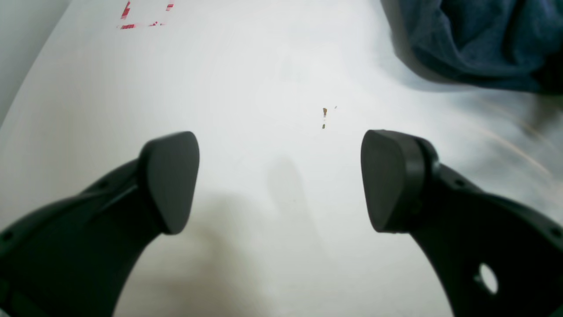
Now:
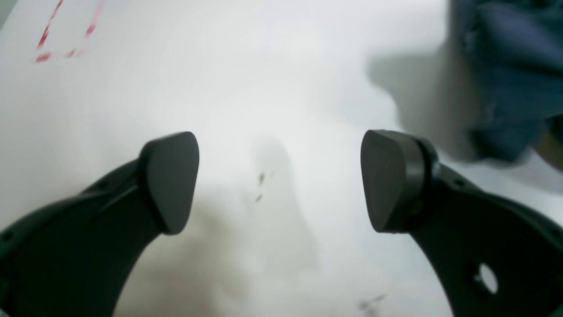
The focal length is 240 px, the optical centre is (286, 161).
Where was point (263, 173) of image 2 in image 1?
[326, 104]
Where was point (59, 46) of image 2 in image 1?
[142, 18]
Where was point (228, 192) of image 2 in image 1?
[294, 121]
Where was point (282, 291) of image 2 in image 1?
[347, 197]
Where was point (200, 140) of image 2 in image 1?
[268, 81]
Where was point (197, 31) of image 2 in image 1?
out of view
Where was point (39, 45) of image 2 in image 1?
[123, 15]
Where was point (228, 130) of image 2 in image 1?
[292, 72]
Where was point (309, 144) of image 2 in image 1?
[370, 80]
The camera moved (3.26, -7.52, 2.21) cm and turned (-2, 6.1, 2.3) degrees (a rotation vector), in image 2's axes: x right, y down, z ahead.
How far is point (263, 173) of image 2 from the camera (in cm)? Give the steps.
Same point in image 1: (326, 104)
Lens distortion: small
Corrected for the turn = (326, 104) rotated by (2, -6.1, -2.3) degrees = (298, 95)
Disparity in y = 95 - 173 = -78 px
Pixels from centre = 95 - 161 = -66 px
Depth = (focal length * move down - pixels from centre * move ahead) / disparity = (240 * (-7.52) - (-66) * 2.21) / (-78) = (-1804.8 - (-145.86)) / (-78) = -1658.94 / (-78) = 21.3 cm
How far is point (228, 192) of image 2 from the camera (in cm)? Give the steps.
Same point in image 1: (294, 121)
Lens distortion: small
Corrected for the turn = (294, 121) rotated by (2, -6.1, -2.3) degrees = (267, 112)
Disparity in y = 112 - 192 = -80 px
Pixels from centre = 112 - 161 = -49 px
Depth = (focal length * move down - pixels from centre * move ahead) / disparity = (240 * (-7.52) - (-49) * 2.21) / (-80) = (-1804.8 - (-108.29)) / (-80) = -1696.51 / (-80) = 21.2 cm
